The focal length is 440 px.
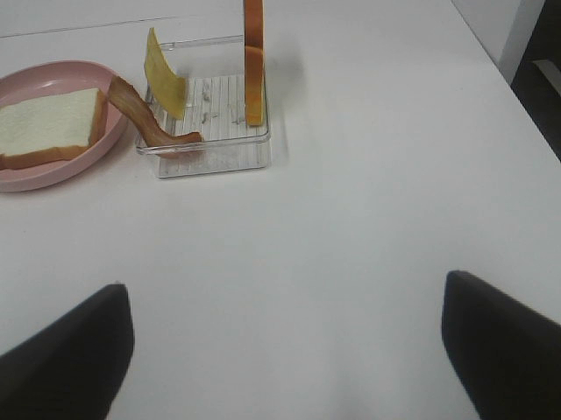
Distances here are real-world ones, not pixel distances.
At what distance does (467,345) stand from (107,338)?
8.6 cm

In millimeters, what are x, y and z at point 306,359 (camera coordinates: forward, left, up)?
(333, -19, -125)

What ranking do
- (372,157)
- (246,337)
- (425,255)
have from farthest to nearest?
1. (372,157)
2. (425,255)
3. (246,337)

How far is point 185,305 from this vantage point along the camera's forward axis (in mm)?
369

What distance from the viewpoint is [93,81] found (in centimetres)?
56.2

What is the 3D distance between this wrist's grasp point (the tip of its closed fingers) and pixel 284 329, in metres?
0.241

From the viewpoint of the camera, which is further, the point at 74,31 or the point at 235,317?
the point at 74,31

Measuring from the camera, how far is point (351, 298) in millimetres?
361

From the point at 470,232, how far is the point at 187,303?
10.07 inches

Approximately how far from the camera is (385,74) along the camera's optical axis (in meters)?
0.548

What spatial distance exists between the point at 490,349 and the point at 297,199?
1.110ft

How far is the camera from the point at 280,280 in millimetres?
377

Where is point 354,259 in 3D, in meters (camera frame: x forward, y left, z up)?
(0.385, -0.065, -0.058)

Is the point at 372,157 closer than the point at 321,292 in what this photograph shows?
No

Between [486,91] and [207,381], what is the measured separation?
0.433 metres

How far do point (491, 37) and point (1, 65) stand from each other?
2.193 ft

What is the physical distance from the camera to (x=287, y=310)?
0.359 m

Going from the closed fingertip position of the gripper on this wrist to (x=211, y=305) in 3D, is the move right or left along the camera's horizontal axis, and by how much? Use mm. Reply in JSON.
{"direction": "left", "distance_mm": 58}

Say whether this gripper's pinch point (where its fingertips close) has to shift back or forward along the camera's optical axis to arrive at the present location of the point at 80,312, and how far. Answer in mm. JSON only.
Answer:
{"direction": "back", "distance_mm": 22}

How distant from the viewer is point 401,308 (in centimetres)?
35.3

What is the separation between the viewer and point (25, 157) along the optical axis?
469 mm

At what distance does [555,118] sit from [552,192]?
138.5cm

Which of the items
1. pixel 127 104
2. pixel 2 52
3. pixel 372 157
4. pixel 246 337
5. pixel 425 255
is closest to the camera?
pixel 246 337

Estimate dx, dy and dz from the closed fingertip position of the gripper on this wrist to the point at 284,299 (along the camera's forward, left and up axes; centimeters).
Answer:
(24.5, -0.3, -5.7)

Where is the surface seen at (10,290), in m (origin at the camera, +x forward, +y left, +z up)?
(0.391, 0.238, -0.086)

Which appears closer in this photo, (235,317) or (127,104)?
(235,317)

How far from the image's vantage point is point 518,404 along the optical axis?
88 millimetres
